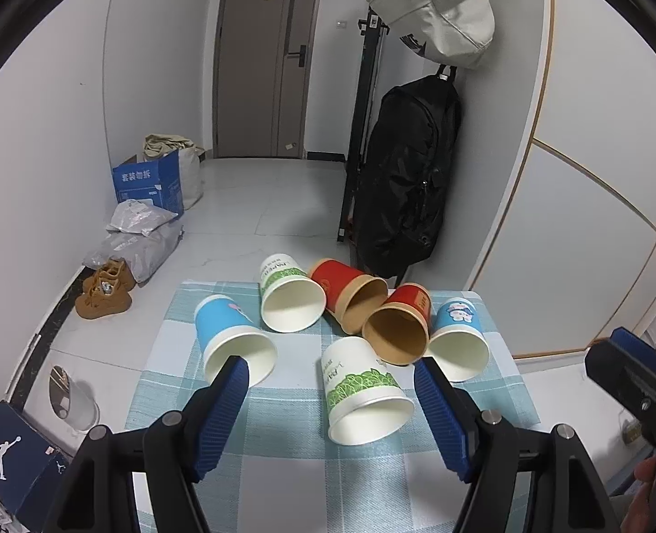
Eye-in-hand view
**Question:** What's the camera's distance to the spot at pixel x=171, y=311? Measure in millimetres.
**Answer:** The camera is 310 millimetres from the spot at pixel x=171, y=311.

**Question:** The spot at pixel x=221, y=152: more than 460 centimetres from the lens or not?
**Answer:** no

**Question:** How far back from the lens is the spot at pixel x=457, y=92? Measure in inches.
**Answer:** The camera is 19.0 inches from the spot at pixel x=457, y=92.

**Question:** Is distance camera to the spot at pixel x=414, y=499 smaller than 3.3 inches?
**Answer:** no

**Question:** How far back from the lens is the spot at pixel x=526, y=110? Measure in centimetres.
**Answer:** Looks like 29.2 centimetres.

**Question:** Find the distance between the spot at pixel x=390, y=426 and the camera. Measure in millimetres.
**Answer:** 212 millimetres from the camera.

